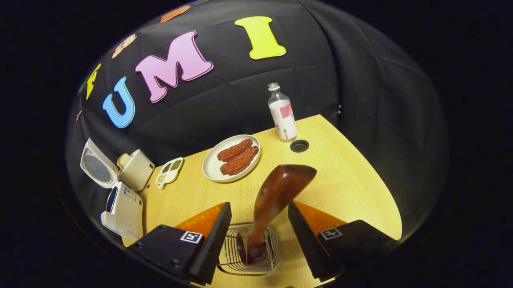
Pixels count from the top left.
- the small bottle at [280, 107] camera range: 12.4 in
- width across the small bottle at [280, 107]: 2.3 in
